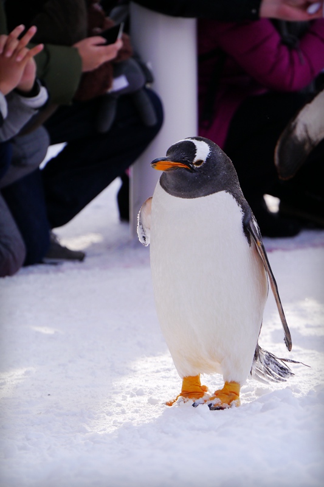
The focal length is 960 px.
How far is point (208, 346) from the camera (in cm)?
244.0
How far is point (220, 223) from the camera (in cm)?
238.3
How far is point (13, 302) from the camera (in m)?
3.374
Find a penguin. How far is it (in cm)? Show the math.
Location: (208, 274)
Opposite edges: (185, 139), (232, 405)
Apparent size = √((232 − 185)² + (405 − 139)²) = 270 px
Physical size ≈ 68.0 cm
Depth = focal length × physical size / apparent size = 960 × 68.0 / 270 = 241.8 cm
